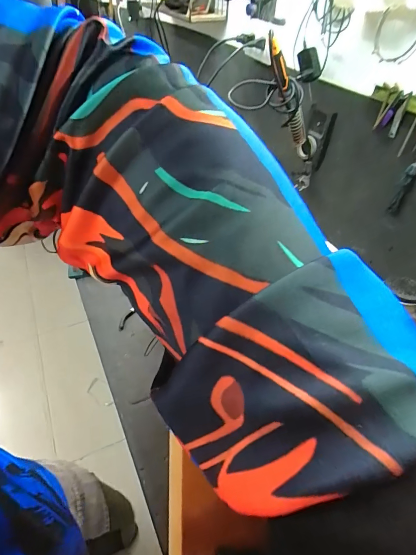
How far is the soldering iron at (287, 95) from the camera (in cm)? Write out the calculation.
Opposite edges: (270, 30), (301, 146)
Physical span across the view ≈ 23.5 cm
Apparent span = √((301 − 270)² + (146 − 30)²) = 120 px
Focal length ≈ 330 px
Depth = focal length × physical span ÷ apparent span = 330 × 23.5 ÷ 120 = 64.6 cm
